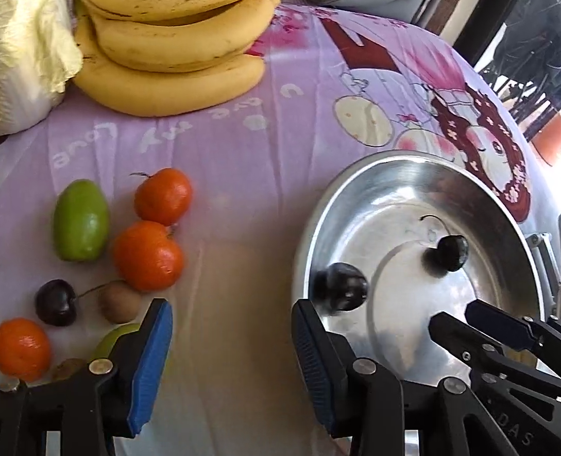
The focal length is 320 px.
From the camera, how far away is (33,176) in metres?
0.17

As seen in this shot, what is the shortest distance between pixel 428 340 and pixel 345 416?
0.16 metres

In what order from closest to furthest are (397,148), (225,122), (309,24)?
(225,122), (397,148), (309,24)

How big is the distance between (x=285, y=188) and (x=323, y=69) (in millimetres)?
159

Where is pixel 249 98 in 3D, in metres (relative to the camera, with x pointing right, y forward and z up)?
(-0.024, 0.251, 0.110)

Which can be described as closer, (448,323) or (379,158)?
(448,323)

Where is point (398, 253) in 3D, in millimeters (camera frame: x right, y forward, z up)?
(88, 222, -18)

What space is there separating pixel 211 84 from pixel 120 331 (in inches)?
7.49

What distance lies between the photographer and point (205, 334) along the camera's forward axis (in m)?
0.17

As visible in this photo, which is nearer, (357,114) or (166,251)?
(166,251)

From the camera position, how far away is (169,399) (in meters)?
0.14

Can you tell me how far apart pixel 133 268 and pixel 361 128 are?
0.685 ft

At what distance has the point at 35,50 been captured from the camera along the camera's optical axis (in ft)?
0.42

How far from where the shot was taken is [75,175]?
18.2 cm

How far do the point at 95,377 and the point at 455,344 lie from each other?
0.17m

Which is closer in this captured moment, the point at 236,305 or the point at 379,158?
the point at 236,305

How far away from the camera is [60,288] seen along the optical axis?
0.14 m

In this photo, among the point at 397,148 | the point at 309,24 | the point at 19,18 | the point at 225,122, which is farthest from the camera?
the point at 309,24

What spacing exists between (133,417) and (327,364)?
54mm

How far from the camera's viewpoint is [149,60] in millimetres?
184

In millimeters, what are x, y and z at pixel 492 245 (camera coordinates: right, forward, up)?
(192, 237, -15)

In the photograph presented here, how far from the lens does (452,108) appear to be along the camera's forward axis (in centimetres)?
32.0

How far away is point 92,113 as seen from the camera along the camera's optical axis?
0.20m
